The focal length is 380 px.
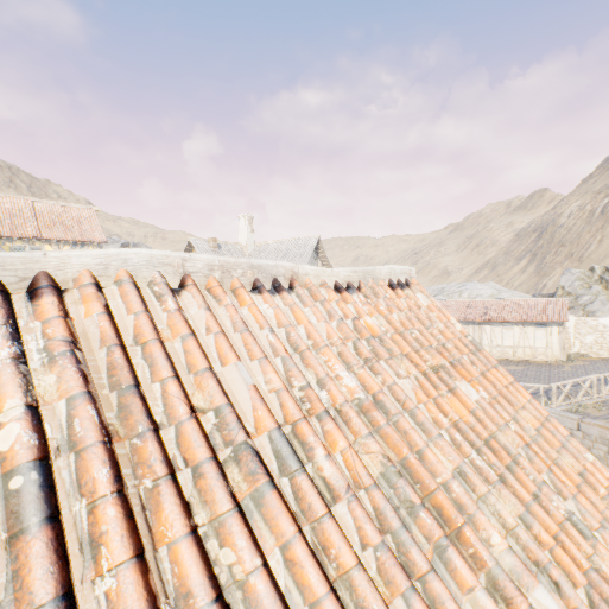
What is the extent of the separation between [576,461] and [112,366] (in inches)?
144

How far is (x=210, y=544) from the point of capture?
1.45 m

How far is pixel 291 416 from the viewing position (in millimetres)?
2035

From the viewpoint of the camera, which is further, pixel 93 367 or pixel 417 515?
pixel 417 515

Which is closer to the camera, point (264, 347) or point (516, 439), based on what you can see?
point (264, 347)

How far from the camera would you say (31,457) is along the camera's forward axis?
132 centimetres

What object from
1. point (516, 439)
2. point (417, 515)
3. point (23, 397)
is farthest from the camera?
point (516, 439)

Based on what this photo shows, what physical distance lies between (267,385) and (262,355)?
187 mm

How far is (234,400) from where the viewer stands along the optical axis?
1974 mm

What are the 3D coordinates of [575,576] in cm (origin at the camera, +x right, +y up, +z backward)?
(158, -159, -219)

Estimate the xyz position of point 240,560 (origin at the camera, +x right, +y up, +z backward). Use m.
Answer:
(-0.23, -0.94, -1.43)

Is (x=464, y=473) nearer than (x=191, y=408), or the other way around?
(x=191, y=408)

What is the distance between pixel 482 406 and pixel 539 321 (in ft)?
92.3

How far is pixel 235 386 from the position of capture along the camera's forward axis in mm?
2024

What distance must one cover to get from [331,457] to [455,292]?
46218mm

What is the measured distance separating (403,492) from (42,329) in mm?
1920

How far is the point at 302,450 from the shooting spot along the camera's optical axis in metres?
1.95

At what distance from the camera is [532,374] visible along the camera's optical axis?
2365 centimetres

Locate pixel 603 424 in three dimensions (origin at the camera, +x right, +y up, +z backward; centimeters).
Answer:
(1183, -475, -1463)

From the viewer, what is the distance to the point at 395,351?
3071mm

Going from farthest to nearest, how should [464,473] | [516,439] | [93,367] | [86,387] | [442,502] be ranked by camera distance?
[516,439] > [464,473] > [442,502] > [93,367] > [86,387]

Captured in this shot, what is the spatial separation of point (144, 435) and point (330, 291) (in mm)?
2022

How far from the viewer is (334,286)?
346 cm
